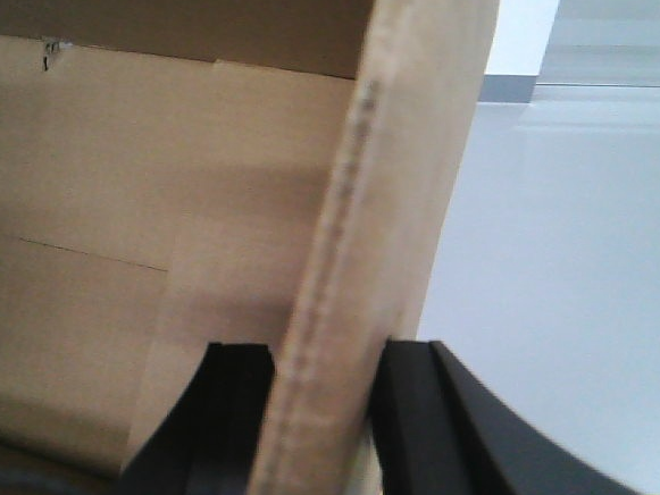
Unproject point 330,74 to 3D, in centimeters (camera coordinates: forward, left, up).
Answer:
(31.0, 0.0, 9.7)

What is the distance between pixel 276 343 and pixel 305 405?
24.1 cm

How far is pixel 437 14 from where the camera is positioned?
8.6cm

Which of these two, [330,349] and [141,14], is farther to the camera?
[141,14]

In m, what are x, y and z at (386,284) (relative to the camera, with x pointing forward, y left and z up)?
(0.094, -0.009, -0.006)

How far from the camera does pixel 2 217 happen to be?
1.155 feet

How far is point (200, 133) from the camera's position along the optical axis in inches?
12.93

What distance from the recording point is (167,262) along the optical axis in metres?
0.328

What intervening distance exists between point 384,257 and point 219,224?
0.804 feet

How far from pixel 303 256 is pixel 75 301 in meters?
0.141

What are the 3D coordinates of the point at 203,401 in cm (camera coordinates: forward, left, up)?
(9.2, 2.0, -2.5)

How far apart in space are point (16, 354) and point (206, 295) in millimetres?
126

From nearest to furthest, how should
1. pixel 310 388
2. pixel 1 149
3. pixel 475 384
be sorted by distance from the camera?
pixel 310 388, pixel 475 384, pixel 1 149

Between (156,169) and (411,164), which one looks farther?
(156,169)

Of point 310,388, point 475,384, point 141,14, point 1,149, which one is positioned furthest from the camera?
point 1,149

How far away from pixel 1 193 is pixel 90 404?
145 millimetres

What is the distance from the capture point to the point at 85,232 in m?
0.338

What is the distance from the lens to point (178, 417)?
8.8 cm

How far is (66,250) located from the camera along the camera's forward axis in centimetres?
34.0

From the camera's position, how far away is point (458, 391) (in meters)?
0.088

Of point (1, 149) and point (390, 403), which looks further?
point (1, 149)

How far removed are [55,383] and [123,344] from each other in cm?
4.8

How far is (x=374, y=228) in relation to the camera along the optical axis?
0.255 ft
